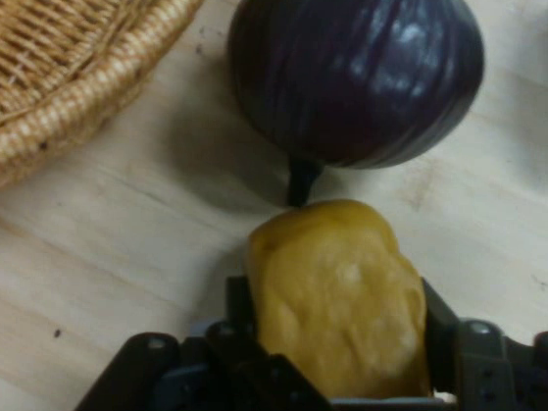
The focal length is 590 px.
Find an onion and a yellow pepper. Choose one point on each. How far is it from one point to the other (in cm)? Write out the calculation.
Onion: at (357, 58), depth ~ 16.4 cm
Yellow pepper: at (337, 297), depth ~ 15.2 cm
Offset in the image plane ~ 6.4 cm
Depth offset = 16.4 - 15.2 = 1.2 cm
Straight-line distance = sqrt(offset in the image plane**2 + depth offset**2) = sqrt(6.4**2 + 1.2**2) = 6.5 cm
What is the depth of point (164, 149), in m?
0.233
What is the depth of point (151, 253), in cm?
22.3
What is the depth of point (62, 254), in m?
0.222
